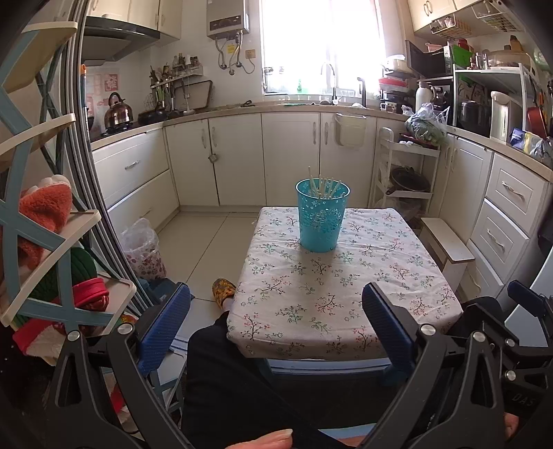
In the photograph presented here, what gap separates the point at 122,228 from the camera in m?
1.021

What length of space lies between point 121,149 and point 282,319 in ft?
4.060

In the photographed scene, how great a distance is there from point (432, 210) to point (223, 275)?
4.355 feet

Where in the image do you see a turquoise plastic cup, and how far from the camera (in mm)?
(322, 218), 478 mm

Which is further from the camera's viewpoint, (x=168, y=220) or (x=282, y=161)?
(x=168, y=220)

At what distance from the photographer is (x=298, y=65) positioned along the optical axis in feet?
4.834

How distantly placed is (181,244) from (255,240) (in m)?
0.944

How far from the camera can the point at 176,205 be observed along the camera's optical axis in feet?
5.328

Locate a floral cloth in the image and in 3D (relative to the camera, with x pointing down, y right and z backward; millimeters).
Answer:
(346, 297), at (151, 146, -405)

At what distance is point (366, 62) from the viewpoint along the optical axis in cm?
135.9

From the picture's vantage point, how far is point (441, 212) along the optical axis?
985mm

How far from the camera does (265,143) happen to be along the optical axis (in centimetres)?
132.6

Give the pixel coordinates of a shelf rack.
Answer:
[38,231]

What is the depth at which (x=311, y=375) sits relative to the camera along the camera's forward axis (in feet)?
1.971

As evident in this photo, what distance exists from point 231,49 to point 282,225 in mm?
1750

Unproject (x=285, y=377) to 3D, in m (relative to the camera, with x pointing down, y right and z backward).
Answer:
(0.532, 0.036, -0.602)

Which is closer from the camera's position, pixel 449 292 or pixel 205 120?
pixel 449 292

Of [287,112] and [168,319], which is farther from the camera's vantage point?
[287,112]

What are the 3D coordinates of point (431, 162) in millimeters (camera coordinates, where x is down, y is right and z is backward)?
(-398, 996, -1047)

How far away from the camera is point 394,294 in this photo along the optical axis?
390mm
